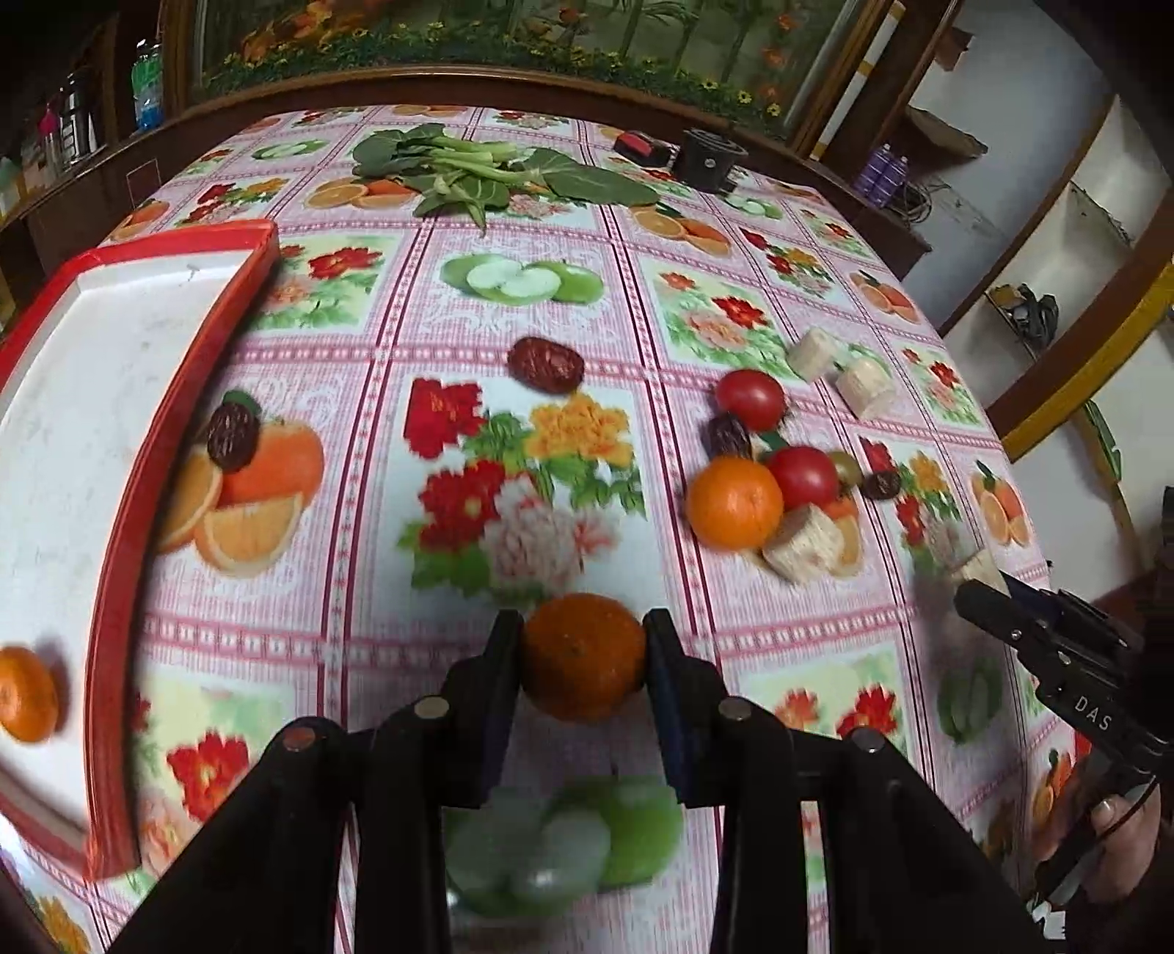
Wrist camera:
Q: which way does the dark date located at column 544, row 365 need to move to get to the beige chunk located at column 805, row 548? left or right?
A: right
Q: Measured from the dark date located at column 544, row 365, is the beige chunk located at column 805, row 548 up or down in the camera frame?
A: down
